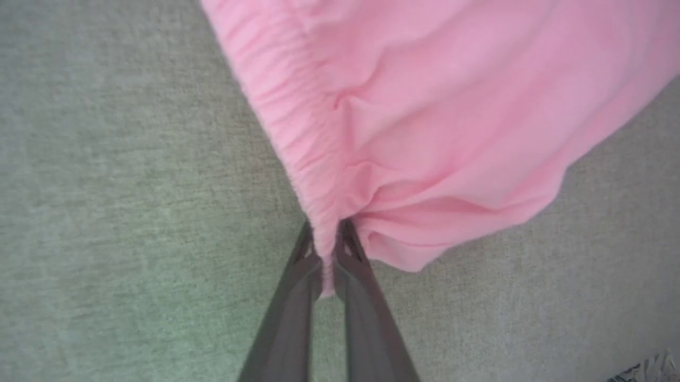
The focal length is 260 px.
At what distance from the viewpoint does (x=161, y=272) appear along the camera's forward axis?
8.9cm

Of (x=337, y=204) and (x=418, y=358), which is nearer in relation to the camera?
(x=337, y=204)

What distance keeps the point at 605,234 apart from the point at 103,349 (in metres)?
0.242

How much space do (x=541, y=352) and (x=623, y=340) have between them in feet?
0.244

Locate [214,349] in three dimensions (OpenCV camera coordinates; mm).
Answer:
(-48, 56, 97)

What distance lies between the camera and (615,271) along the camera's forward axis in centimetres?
14.6

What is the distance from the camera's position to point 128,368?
0.090 metres

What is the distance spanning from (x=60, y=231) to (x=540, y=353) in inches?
8.79

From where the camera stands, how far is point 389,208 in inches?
4.00

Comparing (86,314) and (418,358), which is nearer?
(86,314)

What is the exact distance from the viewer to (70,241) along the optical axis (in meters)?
0.081

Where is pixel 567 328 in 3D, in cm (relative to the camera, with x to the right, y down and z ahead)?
(12.8, 7.2, 14.1)

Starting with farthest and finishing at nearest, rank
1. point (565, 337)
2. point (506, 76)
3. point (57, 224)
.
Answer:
point (565, 337) > point (506, 76) > point (57, 224)

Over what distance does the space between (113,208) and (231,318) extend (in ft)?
0.183

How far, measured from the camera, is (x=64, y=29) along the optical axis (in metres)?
0.076

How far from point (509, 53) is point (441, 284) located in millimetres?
100

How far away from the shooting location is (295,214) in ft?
0.322

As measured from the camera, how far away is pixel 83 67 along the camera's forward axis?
0.256ft

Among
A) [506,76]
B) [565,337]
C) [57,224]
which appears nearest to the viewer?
[57,224]

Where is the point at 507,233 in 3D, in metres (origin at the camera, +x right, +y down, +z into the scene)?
(0.081, 0.015, 0.124)

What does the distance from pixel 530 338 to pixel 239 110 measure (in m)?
0.179

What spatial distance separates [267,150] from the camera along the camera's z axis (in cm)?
9.3

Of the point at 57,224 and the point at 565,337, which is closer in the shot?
the point at 57,224
